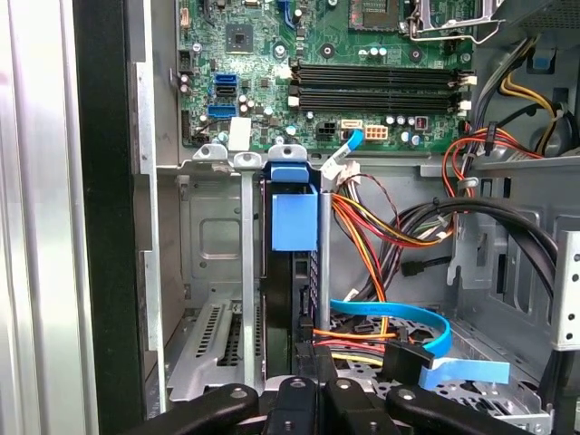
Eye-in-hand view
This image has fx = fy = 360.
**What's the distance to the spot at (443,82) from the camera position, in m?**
0.300 m

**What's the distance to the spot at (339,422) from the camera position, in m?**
0.097 m

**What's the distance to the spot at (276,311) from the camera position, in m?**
0.175 m

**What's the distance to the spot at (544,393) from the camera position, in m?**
0.201 m

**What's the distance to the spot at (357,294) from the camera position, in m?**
0.262 m

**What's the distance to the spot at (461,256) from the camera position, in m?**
0.280 m

